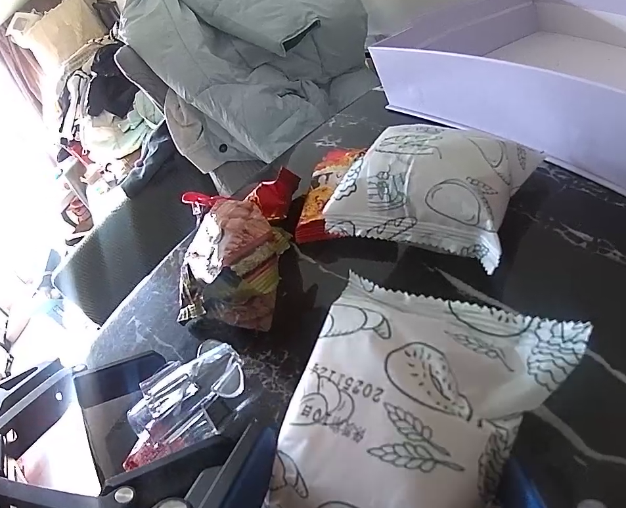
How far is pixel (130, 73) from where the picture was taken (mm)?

709 mm.

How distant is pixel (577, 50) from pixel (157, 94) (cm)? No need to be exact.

73 cm.

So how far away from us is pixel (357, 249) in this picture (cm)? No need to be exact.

22 cm.

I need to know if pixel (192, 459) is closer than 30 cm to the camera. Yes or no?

Yes.

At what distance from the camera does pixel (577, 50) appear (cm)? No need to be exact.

29 cm.

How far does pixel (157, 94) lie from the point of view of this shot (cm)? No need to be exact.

75 cm.

